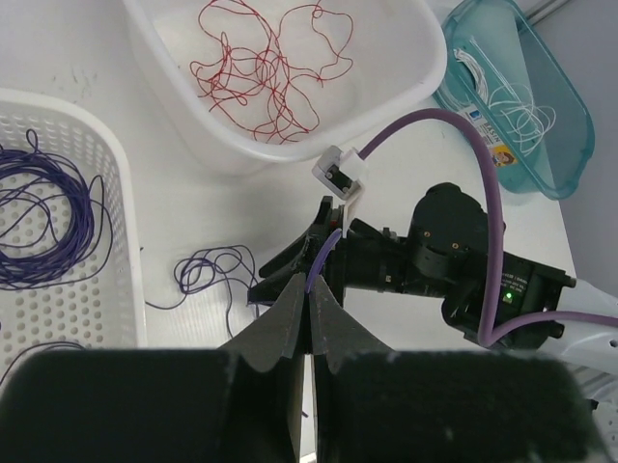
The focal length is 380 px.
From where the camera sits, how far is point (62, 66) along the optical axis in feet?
1.346

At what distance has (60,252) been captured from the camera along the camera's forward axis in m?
0.372

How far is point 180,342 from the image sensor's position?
42.0cm

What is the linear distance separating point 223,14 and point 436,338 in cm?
55.1

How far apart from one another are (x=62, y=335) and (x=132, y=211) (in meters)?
0.150

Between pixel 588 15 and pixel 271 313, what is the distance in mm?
987

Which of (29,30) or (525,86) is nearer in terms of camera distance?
(29,30)

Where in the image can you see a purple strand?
(326, 250)

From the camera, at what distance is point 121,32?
0.443 m

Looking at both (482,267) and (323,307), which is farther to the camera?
(482,267)

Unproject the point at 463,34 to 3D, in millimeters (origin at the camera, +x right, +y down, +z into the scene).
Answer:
(284, -379, 699)

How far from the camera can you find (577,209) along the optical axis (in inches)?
31.93

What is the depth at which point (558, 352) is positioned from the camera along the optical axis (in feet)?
0.997

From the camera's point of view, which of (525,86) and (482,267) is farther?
(525,86)

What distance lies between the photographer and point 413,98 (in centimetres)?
43.3

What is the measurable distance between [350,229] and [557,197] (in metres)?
0.480

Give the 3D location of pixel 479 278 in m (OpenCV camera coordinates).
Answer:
(0.135, 0.033, 0.304)

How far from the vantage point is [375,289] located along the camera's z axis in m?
0.362
